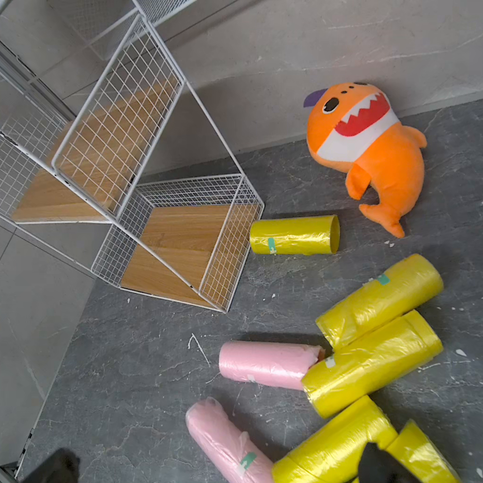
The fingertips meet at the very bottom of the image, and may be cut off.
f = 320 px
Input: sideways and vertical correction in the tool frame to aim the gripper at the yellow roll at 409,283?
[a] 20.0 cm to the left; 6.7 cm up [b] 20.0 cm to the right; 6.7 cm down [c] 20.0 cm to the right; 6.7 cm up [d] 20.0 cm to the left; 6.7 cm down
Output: [b] 20.0 cm to the right; 6.7 cm down
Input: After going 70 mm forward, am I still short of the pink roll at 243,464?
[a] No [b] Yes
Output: [b] Yes
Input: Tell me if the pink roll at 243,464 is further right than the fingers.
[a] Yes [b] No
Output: [a] Yes
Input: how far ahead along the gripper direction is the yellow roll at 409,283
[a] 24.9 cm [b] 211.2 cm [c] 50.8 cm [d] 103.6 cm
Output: [a] 24.9 cm
